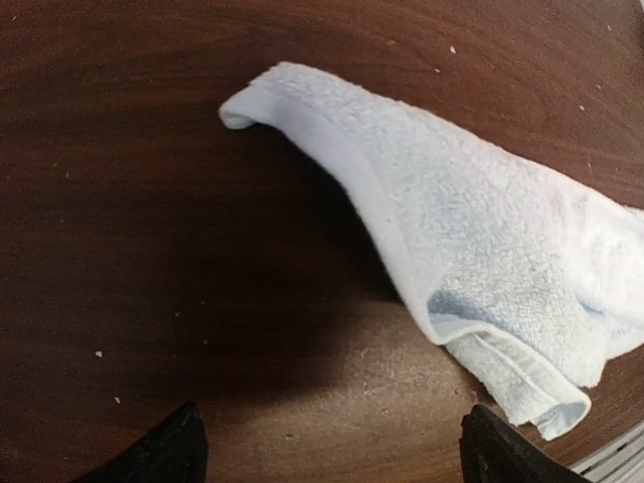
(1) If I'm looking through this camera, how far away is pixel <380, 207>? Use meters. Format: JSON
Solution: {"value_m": 0.115}
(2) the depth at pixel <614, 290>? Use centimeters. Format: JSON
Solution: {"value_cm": 16.3}
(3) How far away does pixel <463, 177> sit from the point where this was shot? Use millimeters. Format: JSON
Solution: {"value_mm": 120}
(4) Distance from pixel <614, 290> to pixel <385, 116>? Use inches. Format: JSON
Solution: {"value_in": 7.2}
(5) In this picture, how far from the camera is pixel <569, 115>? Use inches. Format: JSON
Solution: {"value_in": 7.3}
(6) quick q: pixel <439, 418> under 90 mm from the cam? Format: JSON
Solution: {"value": false}
